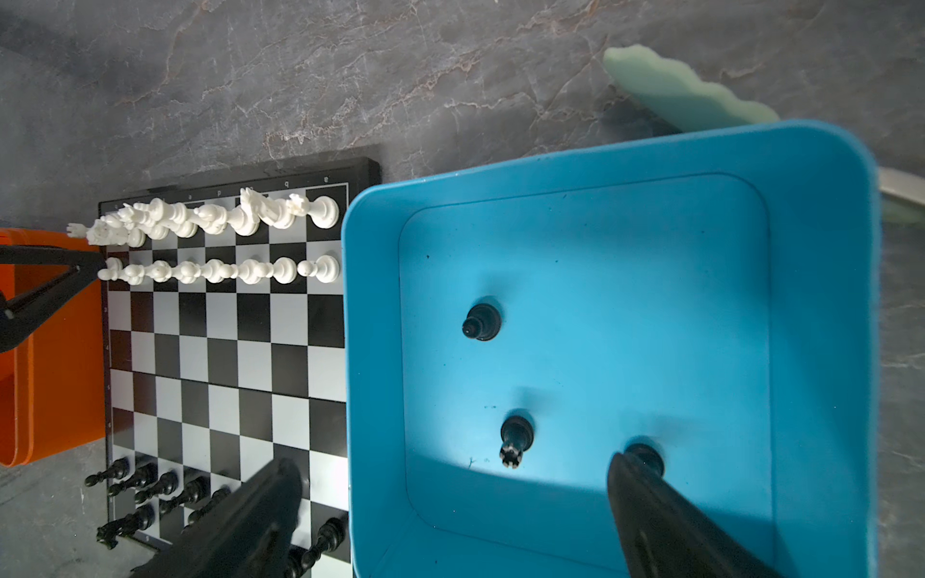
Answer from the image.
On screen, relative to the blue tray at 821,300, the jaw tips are lower.
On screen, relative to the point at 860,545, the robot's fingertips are higher.
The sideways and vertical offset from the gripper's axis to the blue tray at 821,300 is 127mm to the right and 34mm up.
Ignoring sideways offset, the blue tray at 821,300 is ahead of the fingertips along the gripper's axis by 33mm.
